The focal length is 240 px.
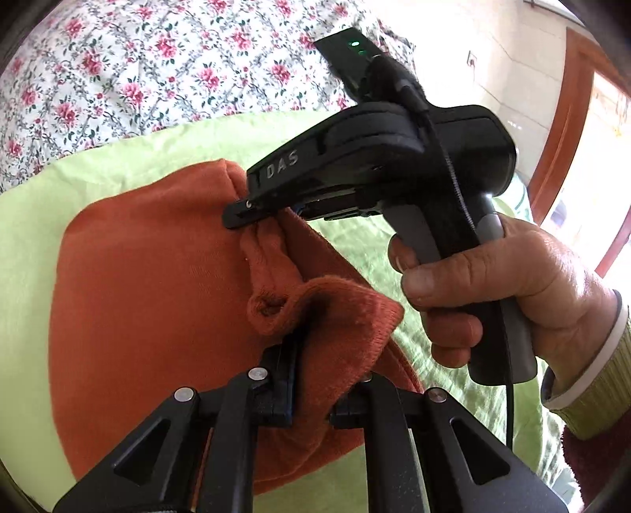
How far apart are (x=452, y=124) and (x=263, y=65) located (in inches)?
19.23

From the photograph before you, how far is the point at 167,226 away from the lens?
0.548ft

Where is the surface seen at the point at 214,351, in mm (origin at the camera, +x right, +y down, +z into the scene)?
(-55, 49, 124)

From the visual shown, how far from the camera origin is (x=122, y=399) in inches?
3.75

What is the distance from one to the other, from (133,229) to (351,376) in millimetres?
196

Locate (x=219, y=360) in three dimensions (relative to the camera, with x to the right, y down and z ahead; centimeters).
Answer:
(-5.1, 5.3, 12.3)

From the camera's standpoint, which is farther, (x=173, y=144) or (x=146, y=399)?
(x=173, y=144)

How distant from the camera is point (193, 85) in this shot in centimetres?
32.1

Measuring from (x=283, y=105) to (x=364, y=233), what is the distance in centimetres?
37.7

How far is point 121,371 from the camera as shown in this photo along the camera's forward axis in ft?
0.342

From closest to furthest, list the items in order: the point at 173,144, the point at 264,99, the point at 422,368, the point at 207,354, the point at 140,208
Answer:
the point at 207,354 < the point at 422,368 < the point at 140,208 < the point at 173,144 < the point at 264,99

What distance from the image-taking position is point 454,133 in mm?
66

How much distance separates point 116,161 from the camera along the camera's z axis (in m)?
0.276

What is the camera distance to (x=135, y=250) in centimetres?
14.9

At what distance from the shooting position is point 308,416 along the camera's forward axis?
0.228ft

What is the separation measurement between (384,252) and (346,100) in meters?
0.472

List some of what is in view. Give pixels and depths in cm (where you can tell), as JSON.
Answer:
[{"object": "light green sheet", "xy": [31, 276]}, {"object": "orange knitted sweater", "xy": [150, 284], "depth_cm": 13.8}, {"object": "flowered bedcover", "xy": [157, 67]}]

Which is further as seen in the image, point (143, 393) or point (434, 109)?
point (143, 393)
